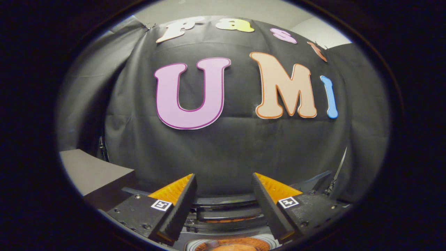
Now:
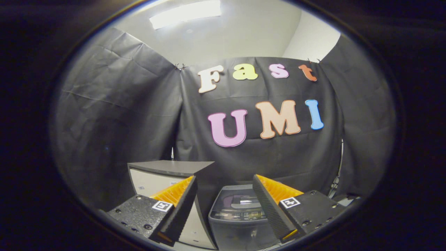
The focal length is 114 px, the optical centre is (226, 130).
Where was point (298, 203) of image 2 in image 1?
on the gripper
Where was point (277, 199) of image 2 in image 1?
on the gripper
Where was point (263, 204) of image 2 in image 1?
on the gripper
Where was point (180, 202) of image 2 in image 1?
on the gripper
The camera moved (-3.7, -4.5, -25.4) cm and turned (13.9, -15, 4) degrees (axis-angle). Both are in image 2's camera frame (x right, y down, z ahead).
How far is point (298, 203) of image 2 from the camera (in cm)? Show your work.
In image 1: it moves with the camera, so can't triangulate
Depth by eye ~ 5.7 cm
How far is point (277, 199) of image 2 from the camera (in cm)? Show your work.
In image 1: it moves with the camera, so can't triangulate
Depth by eye ~ 8.0 cm
